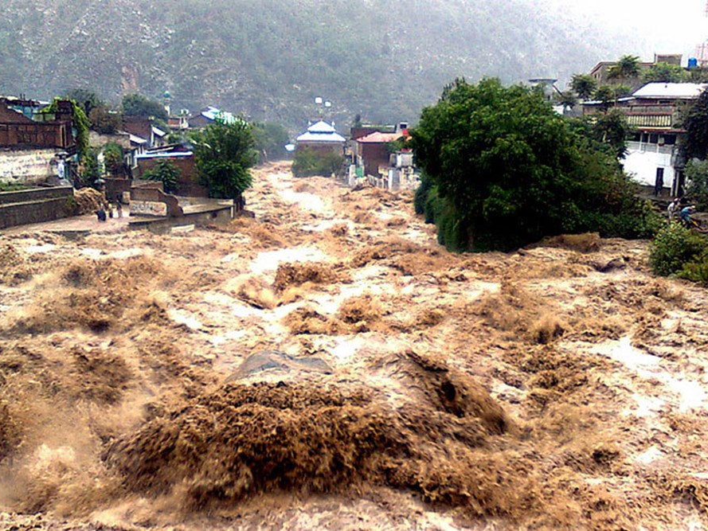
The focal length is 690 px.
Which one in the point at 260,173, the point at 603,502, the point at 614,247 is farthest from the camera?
the point at 260,173

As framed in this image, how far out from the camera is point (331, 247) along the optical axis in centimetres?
2919

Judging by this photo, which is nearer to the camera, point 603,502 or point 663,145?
point 603,502

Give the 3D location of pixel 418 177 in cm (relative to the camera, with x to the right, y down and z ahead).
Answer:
(407, -553, 4335)

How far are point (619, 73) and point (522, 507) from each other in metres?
45.3

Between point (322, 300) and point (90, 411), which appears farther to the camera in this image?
point (322, 300)

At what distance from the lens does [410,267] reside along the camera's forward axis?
2388cm

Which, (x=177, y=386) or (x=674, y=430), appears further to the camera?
(x=177, y=386)

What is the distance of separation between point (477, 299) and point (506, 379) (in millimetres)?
4879

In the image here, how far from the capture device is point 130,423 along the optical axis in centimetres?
1217

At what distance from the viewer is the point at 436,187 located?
2944cm

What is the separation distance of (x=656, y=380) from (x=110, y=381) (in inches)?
421

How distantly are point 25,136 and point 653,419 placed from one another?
29.2 metres

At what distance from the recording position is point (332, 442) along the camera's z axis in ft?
31.6

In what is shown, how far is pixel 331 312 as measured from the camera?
18905 millimetres

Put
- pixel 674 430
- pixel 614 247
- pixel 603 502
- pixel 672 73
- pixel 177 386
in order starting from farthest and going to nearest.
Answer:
pixel 672 73
pixel 614 247
pixel 177 386
pixel 674 430
pixel 603 502

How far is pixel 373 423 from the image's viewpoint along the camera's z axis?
10094 millimetres

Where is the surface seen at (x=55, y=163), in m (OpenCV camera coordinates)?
(-13.79, -4.71, 31.71)

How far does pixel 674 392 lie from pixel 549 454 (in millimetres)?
3548

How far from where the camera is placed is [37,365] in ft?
44.9

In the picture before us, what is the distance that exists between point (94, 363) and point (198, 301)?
5736 millimetres

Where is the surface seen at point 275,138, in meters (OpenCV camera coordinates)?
(-9.10, -14.71, 79.30)

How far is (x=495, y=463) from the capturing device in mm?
10019
